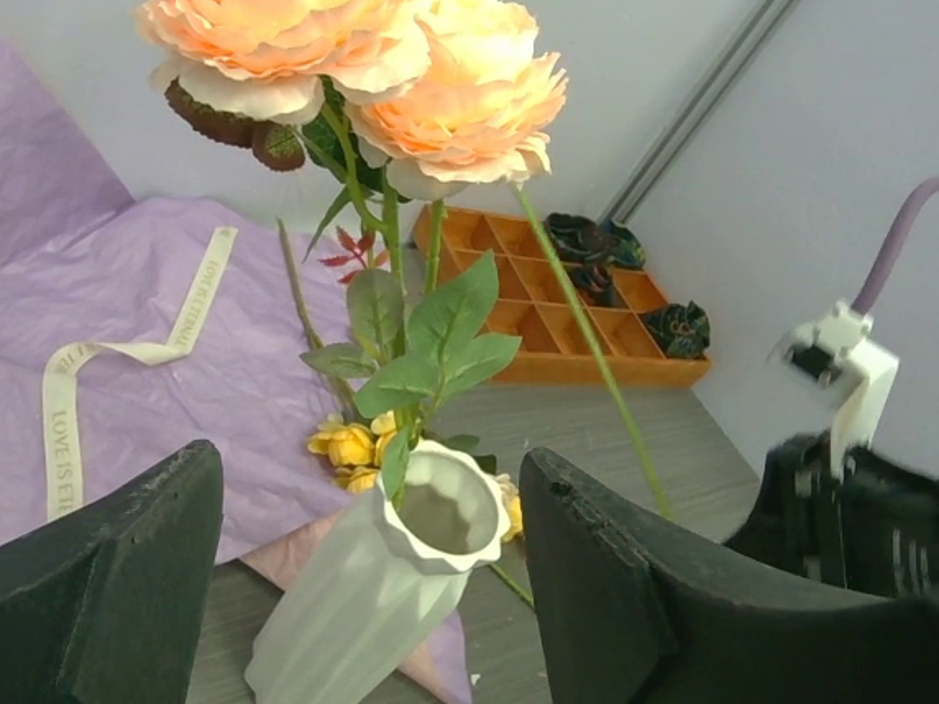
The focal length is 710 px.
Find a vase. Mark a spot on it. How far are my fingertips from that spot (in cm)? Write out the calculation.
Where the fingertips would meet: at (367, 456), depth ≈ 14.9 cm
Vase: at (376, 588), depth ≈ 34.6 cm
Forward = object depth - fingertip depth = 34.6 - 14.9 = 19.7 cm
Right of the fingertips ≈ 0.1 cm
Down from the fingertips ≈ 8.8 cm
Distance = sqrt(forward^2 + right^2 + down^2) = sqrt(19.7^2 + 0.1^2 + 8.8^2) = 21.6 cm
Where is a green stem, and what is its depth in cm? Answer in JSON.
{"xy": [540, 235], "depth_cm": 90.6}
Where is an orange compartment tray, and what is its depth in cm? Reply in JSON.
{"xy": [531, 315], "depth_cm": 85.5}
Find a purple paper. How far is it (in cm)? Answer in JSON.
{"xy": [9, 260], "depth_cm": 60.6}
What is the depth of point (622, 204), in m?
1.045
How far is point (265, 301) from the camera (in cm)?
73.1
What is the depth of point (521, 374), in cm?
80.3
